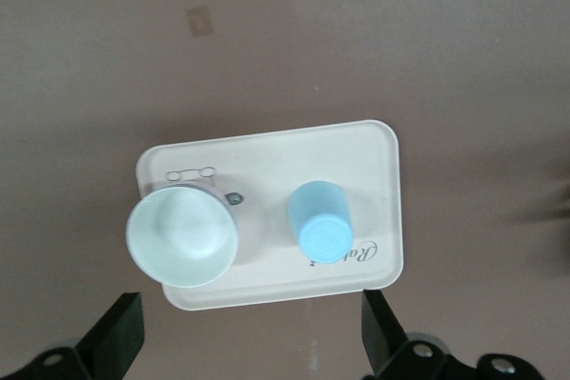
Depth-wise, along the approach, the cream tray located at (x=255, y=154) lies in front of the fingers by 27.6cm.
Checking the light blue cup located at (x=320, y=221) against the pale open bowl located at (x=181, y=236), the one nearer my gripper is the light blue cup.
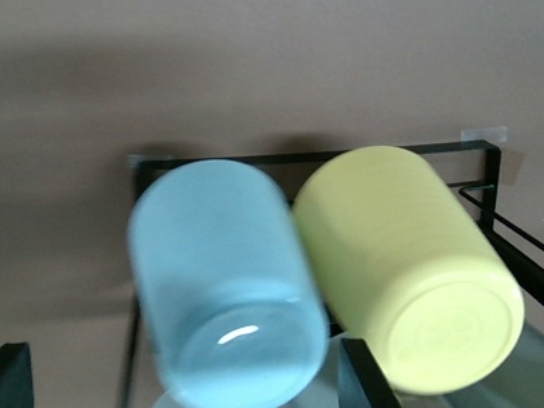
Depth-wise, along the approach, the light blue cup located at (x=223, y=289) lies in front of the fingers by 1.2cm.
